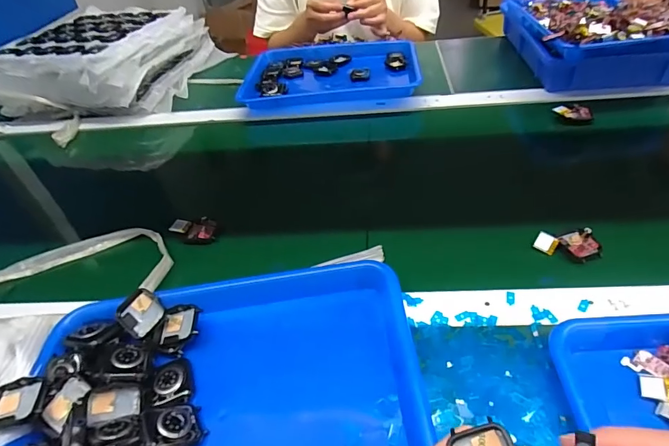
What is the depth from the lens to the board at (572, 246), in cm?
44.5
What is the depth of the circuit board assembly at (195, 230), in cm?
51.1
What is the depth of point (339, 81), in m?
0.788
